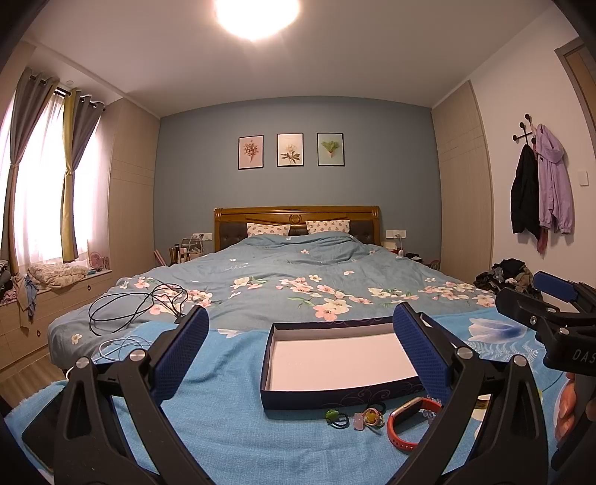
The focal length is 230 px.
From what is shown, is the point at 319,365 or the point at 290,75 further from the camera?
the point at 290,75

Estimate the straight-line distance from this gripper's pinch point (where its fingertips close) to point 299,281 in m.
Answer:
0.820

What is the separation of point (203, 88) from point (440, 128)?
111.18 inches

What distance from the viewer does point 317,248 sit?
1.973 m

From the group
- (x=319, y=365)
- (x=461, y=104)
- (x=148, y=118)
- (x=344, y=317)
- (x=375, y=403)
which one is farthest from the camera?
(x=148, y=118)

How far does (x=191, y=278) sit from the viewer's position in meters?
1.099

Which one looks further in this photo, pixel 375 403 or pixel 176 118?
pixel 176 118

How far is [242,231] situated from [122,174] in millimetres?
1553

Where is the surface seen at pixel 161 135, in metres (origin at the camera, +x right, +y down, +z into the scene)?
(-1.870, -1.410, 2.444)

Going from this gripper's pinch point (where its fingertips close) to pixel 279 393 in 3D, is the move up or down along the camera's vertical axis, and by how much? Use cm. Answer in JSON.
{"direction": "down", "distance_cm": 13.1}

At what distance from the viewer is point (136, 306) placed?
65.8 cm

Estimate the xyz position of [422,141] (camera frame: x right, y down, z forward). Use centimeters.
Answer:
(150.2, -122.5, 235.0)

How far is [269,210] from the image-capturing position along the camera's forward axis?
7.912ft

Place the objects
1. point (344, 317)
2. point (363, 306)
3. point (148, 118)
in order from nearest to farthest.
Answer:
point (344, 317) < point (363, 306) < point (148, 118)

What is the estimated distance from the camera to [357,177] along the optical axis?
2.419 metres

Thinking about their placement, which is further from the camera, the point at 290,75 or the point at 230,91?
the point at 230,91

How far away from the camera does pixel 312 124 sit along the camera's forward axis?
2.389 m

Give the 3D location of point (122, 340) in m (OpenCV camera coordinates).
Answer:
(-0.328, 0.183, 0.298)

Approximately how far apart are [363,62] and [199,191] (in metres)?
2.279

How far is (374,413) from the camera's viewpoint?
18.7cm

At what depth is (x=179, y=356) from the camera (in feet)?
0.255

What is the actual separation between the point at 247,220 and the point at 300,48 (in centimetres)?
180.3

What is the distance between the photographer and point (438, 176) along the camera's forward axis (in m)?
2.376

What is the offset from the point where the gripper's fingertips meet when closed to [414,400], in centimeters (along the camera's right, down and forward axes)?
(12.3, 13.7, 5.0)

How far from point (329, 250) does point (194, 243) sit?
1.587 meters

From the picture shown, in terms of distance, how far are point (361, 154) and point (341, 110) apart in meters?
0.589

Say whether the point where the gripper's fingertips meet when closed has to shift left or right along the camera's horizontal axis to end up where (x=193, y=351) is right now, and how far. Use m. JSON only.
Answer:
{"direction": "left", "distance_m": 0.050}
